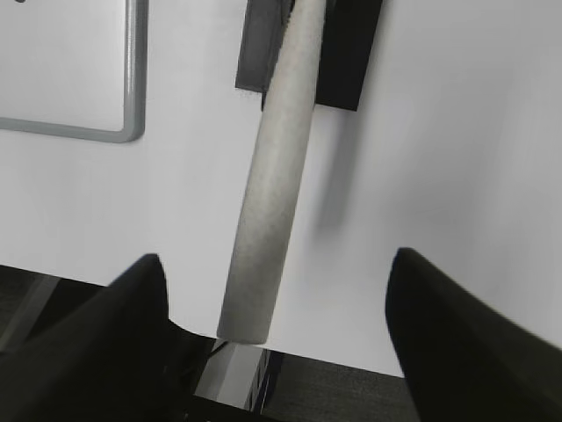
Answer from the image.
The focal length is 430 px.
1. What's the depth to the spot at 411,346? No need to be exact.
0.10 meters from the camera.
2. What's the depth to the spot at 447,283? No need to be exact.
0.10 meters from the camera.
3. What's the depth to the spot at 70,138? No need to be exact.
0.28 meters from the camera.
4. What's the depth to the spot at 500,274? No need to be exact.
0.29 meters from the camera.
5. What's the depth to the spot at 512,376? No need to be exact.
0.06 meters from the camera.
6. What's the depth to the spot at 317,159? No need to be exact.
0.28 meters from the camera.
